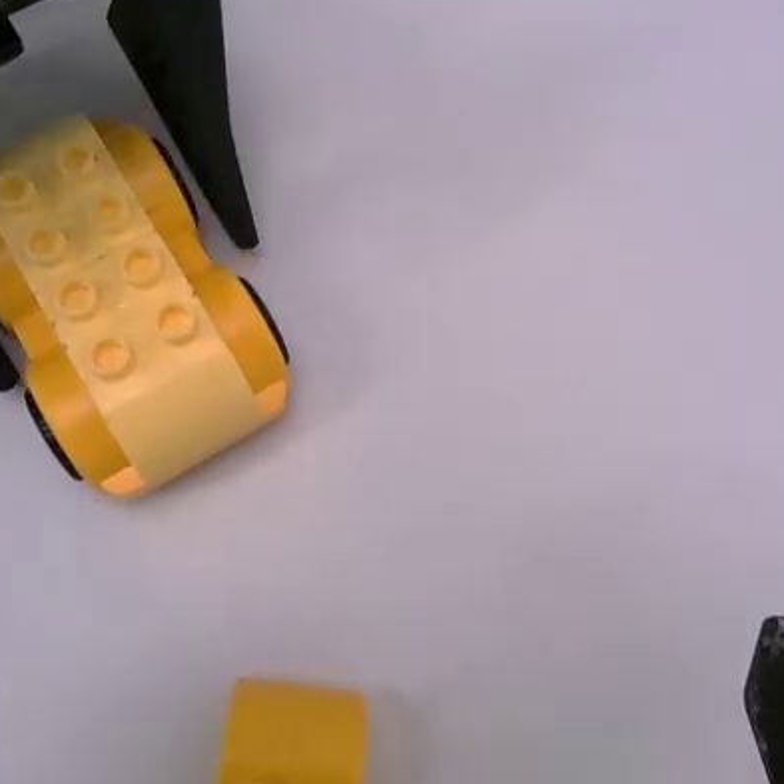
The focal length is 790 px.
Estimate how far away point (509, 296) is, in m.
0.230
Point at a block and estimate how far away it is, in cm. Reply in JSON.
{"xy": [290, 755], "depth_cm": 16.9}
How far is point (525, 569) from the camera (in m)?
0.207
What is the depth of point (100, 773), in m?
0.184
